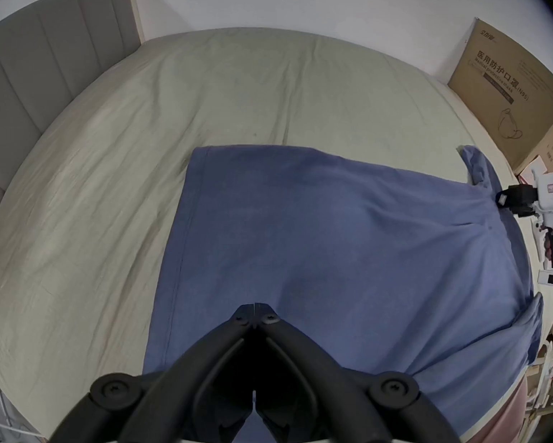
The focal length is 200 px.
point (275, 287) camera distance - 15 cm
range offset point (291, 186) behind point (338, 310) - 5 cm
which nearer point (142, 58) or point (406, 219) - Point (406, 219)
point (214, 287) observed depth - 14 cm
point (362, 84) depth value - 35 cm
